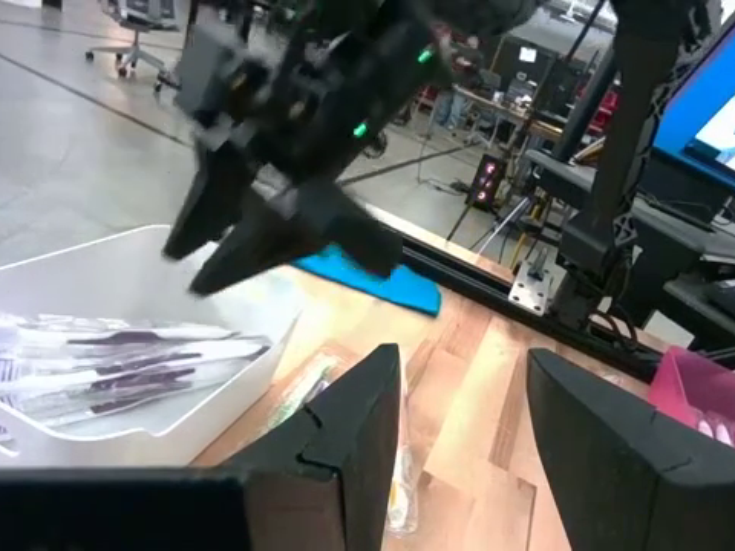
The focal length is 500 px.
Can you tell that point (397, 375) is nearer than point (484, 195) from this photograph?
Yes

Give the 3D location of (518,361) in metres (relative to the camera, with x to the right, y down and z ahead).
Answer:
(0.168, 0.096, 0.537)

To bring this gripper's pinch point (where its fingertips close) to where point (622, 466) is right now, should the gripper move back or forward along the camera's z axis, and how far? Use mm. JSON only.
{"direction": "back", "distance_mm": 45}

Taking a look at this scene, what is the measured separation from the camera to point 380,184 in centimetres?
386.9

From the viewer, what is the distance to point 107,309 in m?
0.382

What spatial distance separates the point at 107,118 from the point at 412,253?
3.291 meters

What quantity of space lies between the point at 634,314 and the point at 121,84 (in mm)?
4276

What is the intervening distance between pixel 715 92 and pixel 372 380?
3.022ft

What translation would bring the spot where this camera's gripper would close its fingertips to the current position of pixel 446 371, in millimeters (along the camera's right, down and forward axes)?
(57, 74, 375)

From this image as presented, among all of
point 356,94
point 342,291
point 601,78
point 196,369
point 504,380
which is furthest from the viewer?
point 601,78

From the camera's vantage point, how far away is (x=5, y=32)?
426.4 centimetres

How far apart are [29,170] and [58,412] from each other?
2582mm

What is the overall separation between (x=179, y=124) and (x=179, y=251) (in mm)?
3696

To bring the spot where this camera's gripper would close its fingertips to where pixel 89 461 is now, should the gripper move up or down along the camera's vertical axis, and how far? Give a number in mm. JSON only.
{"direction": "down", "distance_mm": 61}

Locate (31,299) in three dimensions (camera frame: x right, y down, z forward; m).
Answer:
(-0.201, 0.014, 0.319)

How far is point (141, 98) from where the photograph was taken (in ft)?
12.808

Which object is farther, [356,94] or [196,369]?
[196,369]

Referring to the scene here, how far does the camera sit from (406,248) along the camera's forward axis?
691 millimetres

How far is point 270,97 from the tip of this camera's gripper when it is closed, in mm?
185

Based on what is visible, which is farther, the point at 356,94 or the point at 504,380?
the point at 504,380

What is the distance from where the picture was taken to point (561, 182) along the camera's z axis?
990mm

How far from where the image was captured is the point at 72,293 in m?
0.347

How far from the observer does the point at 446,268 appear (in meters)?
0.672

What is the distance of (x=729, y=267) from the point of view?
876 millimetres

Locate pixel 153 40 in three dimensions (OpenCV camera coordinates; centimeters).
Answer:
(-193.7, -215.0, 474.5)

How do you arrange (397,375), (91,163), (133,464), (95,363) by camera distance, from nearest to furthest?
(397,375) < (133,464) < (95,363) < (91,163)

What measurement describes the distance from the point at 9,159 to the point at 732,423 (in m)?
2.912
